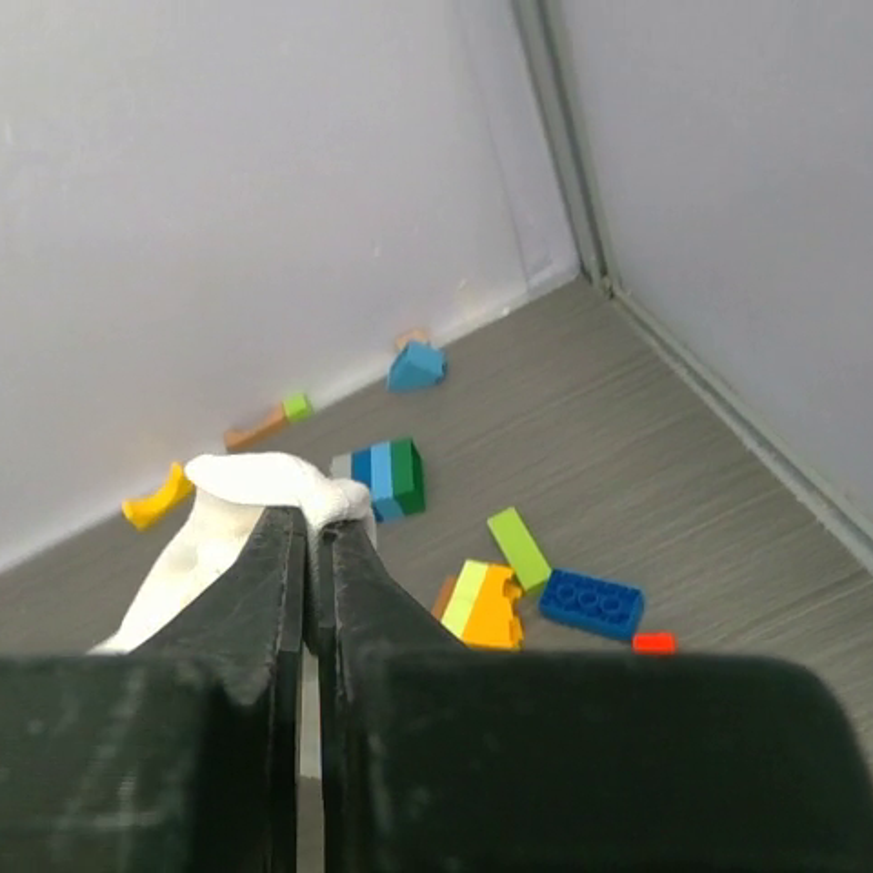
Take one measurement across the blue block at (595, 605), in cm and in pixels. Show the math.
Actual size ≈ 6.5 cm
Endpoints: (545, 590), (639, 618)
Apparent size = √((639 − 545)² + (618 − 590)²) = 98 px
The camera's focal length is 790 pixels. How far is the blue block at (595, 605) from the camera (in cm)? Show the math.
Depth = focal length × actual size / apparent size = 790 × 6.5 / 98 = 52.4 cm
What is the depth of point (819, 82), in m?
0.390
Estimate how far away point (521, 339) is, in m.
0.776
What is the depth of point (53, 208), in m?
0.674
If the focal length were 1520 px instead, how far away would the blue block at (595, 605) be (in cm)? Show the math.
Depth = focal length × actual size / apparent size = 1520 × 6.5 / 98 = 100.8 cm
